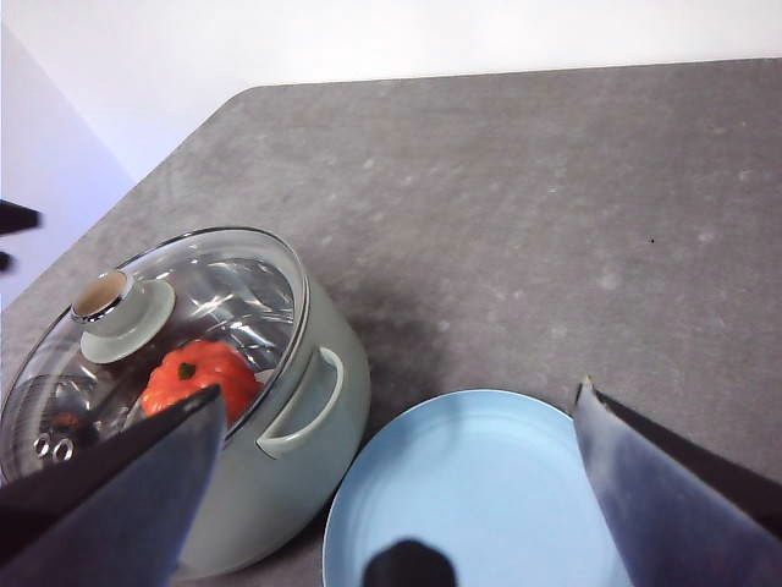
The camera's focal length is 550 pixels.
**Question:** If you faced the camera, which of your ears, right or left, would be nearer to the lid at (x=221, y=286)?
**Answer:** Right.

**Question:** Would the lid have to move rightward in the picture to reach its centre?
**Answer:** Yes.

